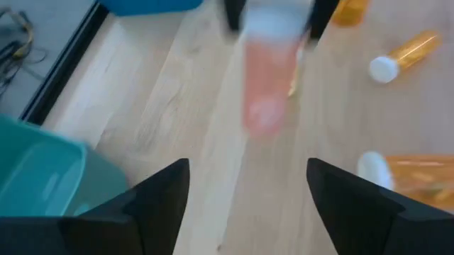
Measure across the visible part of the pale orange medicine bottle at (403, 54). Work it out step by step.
Real span ≈ 2.2 cm
Edge pixels: (399, 47), (411, 65)
Span in the image = sqrt((411 - 399)^2 + (65 - 47)^2) = 22 px
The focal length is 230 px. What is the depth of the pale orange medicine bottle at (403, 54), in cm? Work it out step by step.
Depth = focal length * real span / span in the image = 230 * 2.2 / 22 = 23.0 cm
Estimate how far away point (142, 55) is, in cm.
33.5
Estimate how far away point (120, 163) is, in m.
0.27
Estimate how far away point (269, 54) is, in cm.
8.6
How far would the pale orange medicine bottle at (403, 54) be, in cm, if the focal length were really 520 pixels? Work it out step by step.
Depth = focal length * real span / span in the image = 520 * 2.2 / 22 = 52.0 cm
